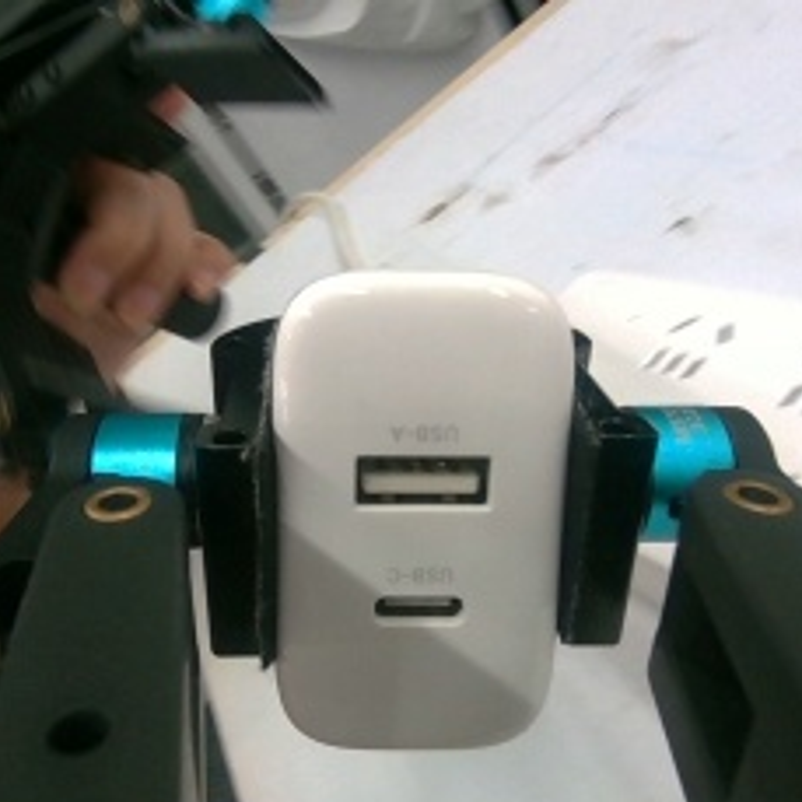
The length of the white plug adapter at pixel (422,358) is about 6 cm.
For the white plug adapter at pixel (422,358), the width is 3 cm.
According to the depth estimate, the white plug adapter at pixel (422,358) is 9 cm from the camera.
